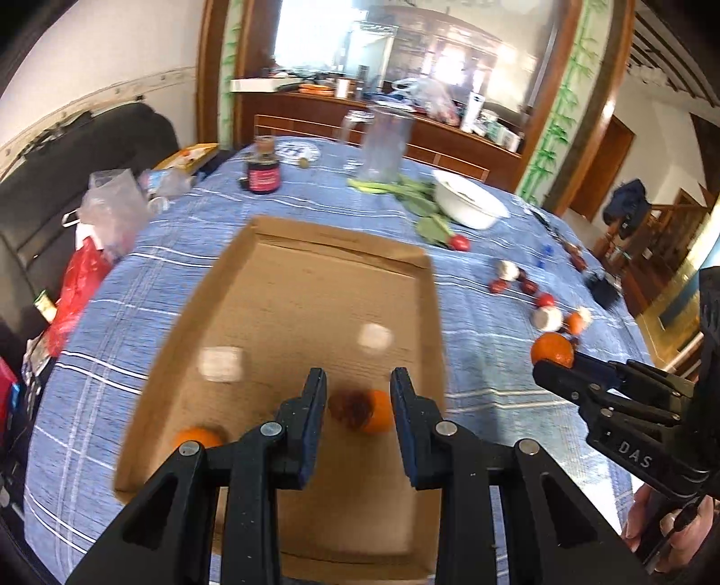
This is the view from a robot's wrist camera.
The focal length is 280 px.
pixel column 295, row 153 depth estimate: 503 mm
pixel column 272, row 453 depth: 69 mm
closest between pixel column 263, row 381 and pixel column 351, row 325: pixel column 263, row 381
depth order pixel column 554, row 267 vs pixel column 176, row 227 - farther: pixel column 554, row 267
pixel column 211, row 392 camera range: 185 mm
